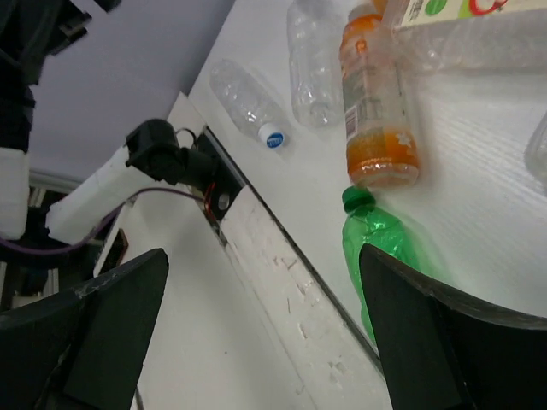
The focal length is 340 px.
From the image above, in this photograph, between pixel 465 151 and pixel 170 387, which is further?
pixel 170 387

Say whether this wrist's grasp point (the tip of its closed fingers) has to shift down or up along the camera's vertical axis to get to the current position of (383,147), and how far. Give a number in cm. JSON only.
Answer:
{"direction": "up", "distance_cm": 7.1}

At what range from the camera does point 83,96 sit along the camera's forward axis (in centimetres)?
70.6

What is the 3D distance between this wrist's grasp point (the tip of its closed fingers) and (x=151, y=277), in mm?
47

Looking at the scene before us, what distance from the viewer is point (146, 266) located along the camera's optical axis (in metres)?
0.124

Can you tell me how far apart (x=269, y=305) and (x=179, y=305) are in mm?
251

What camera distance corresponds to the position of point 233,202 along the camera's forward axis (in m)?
0.538

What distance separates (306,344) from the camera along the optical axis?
380 millimetres

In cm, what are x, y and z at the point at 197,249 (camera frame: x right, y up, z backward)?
(-14.0, -7.6, -60.6)

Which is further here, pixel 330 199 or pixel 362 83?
pixel 330 199

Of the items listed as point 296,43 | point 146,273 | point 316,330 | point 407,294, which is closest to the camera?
point 407,294

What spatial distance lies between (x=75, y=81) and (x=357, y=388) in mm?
744

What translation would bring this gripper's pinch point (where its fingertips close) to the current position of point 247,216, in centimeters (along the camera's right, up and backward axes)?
(-3.6, 0.6, -35.7)

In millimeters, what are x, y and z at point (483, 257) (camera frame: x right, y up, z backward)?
(167, -40, -269)

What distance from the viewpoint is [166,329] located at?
631 millimetres

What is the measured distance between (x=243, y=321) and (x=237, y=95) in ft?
1.118

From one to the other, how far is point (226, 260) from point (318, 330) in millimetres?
213

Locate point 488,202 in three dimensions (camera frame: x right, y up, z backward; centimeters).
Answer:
(17.4, 0.4, -27.3)

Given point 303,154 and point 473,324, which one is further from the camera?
point 303,154

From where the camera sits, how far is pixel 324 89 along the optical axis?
40.2 centimetres

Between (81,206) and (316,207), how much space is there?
0.370m

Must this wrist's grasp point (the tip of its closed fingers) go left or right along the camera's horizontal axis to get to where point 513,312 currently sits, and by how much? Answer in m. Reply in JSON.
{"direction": "right", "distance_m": 0.059}

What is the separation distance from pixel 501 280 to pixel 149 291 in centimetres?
25.7

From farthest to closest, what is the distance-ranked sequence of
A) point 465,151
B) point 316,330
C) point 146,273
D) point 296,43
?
point 296,43 > point 316,330 > point 465,151 > point 146,273

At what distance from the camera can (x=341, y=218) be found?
0.381 metres

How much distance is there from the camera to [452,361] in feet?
0.237

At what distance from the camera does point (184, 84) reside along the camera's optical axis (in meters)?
0.783
